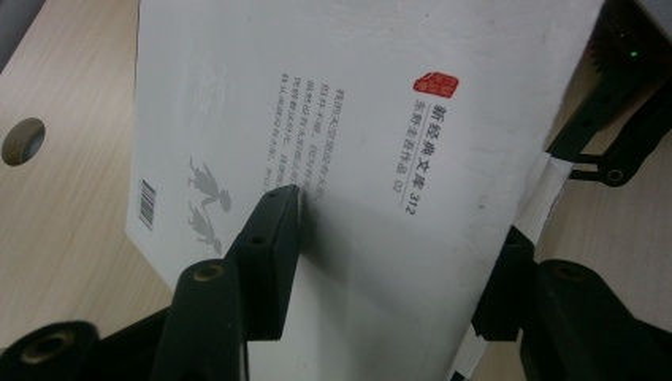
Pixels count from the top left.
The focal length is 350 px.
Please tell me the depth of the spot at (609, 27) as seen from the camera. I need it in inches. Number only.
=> 5.2
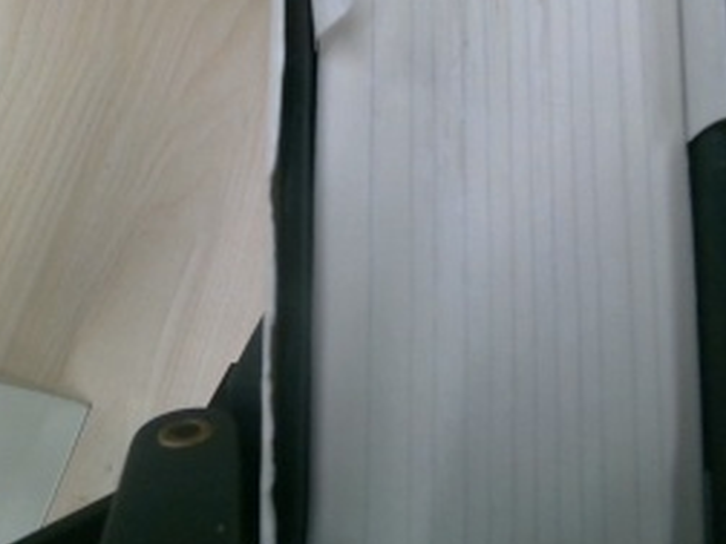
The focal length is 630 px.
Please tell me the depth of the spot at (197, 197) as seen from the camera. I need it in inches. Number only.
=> 10.8
